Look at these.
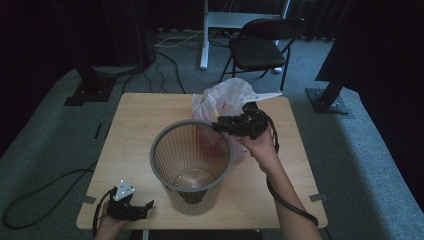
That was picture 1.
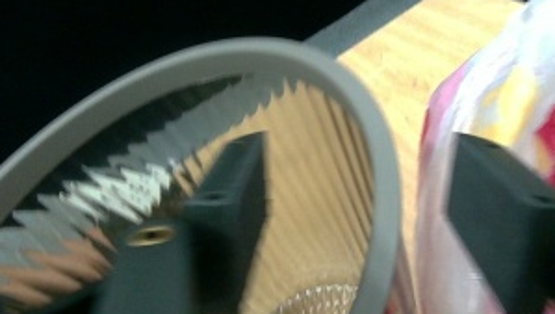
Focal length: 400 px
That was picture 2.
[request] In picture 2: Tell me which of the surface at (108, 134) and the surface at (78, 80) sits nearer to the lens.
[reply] The closer one is the surface at (108, 134).
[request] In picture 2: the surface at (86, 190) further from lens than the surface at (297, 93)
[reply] yep
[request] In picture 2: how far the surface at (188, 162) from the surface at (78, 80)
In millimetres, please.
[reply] approx 915 mm
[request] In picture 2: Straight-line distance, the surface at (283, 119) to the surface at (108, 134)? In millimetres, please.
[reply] Roughly 100 mm in a straight line.
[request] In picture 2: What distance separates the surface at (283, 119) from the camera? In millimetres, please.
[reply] 203 mm from the camera.
